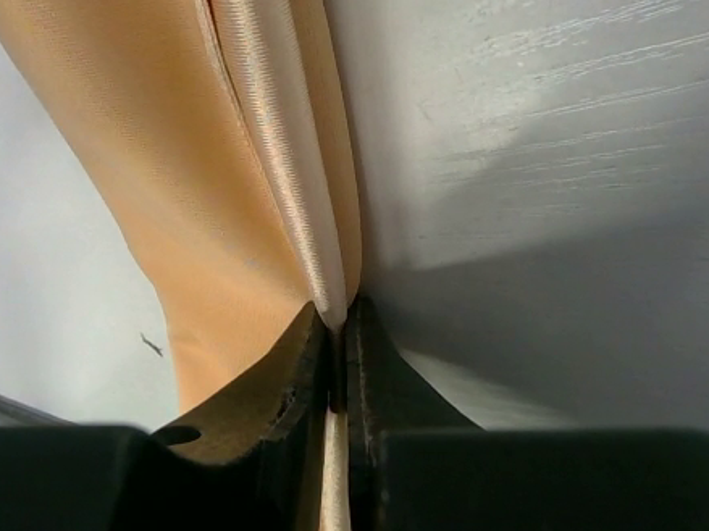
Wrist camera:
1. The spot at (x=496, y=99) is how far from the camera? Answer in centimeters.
about 9.9 centimeters
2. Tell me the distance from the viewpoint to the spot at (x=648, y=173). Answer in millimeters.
about 90 millimeters
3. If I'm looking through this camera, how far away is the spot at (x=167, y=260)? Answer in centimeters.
about 17.8 centimeters
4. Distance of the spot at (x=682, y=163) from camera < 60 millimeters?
nope
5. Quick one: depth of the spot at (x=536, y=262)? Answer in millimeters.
about 111 millimeters
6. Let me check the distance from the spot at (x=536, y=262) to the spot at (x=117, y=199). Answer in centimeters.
about 12.2 centimeters
